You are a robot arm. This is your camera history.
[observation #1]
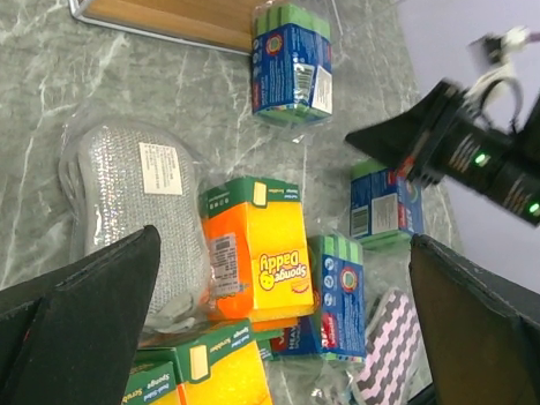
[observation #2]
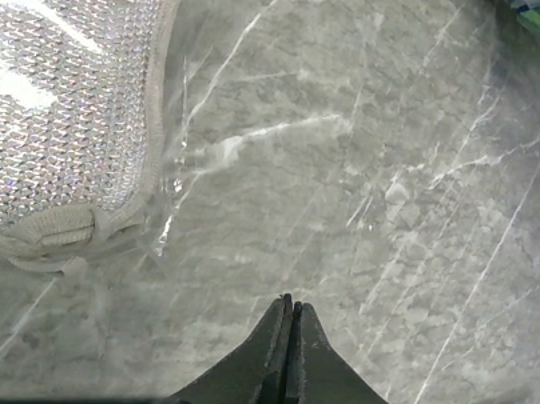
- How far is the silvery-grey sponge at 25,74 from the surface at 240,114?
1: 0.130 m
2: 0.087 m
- 1
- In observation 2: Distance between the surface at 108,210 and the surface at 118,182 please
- 0.011 m
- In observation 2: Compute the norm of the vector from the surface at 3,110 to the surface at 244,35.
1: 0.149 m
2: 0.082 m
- 1
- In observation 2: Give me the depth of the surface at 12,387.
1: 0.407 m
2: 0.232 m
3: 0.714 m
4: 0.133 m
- 2
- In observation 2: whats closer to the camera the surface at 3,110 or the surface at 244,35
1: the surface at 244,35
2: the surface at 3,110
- 2
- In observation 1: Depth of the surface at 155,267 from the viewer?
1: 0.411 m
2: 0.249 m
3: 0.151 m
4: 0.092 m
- 3
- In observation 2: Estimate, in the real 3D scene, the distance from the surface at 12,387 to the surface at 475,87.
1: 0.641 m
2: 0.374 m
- 2
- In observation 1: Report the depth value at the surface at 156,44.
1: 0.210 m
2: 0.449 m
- 2
